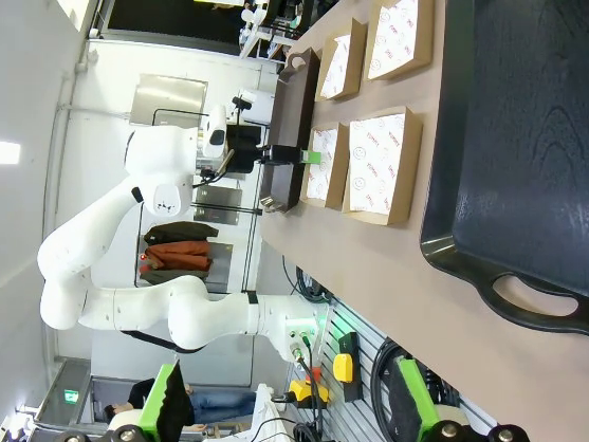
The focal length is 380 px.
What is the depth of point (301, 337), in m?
0.994
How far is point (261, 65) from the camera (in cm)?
421.2
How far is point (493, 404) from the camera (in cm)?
28.8
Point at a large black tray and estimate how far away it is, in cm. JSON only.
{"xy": [521, 205], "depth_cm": 27.3}
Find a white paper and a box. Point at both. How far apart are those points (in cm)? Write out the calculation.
White paper: at (375, 137), depth ≈ 49.8 cm
Box: at (382, 161), depth ≈ 48.5 cm
Offset across the image ≈ 3.7 cm
Depth offset = 49.8 − 48.5 = 1.3 cm
Total distance = √(offset across the image² + depth offset²) = √(3.7² + 1.3²) = 3.9 cm
